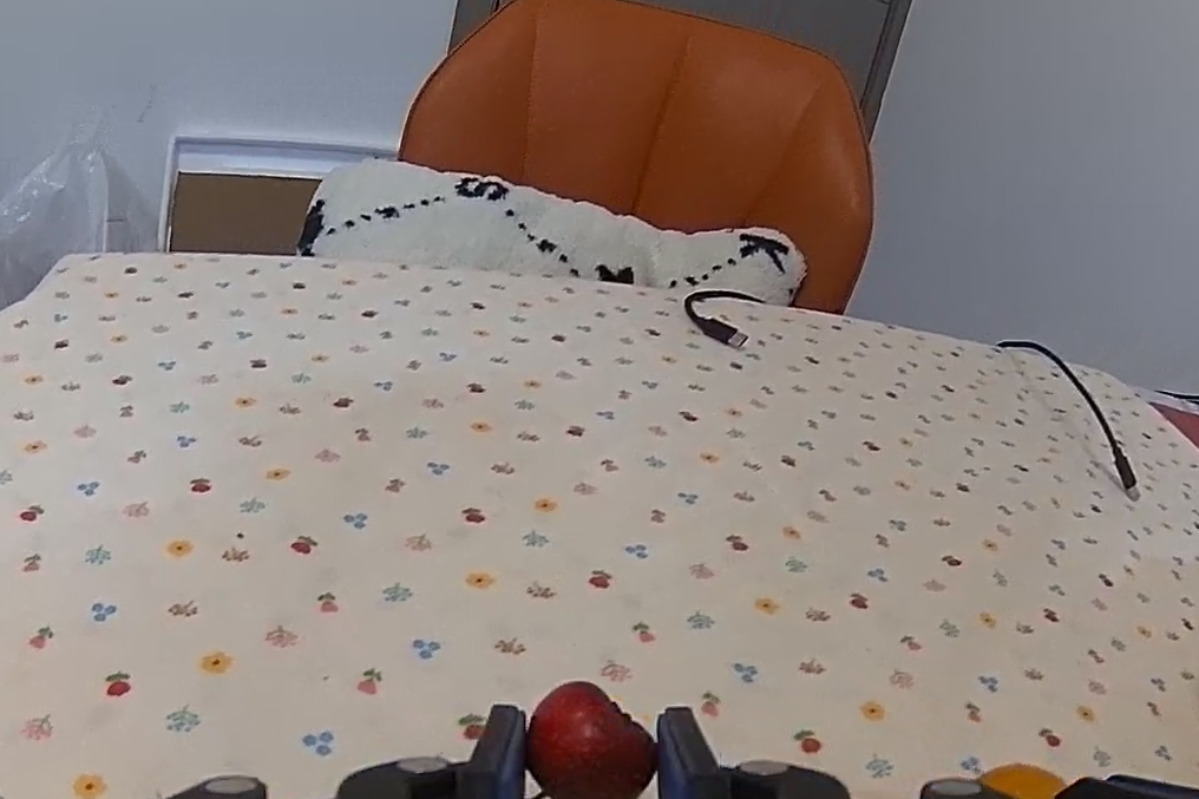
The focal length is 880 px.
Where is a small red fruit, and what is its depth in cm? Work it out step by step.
Location: (590, 757)
Edge pixels: (546, 794), (624, 712)
Size in the image = sqrt((624 - 546)^2 + (794 - 712)^2) = 113 px
Physical size ≈ 2.0 cm
Distance from the camera = focal length * physical size / size in the image = 880 * 2.0 / 113 = 15.6 cm
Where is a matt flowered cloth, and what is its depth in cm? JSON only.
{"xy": [209, 512], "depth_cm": 25.1}
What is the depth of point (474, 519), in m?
0.279
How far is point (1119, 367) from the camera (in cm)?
110.3
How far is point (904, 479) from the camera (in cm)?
36.9
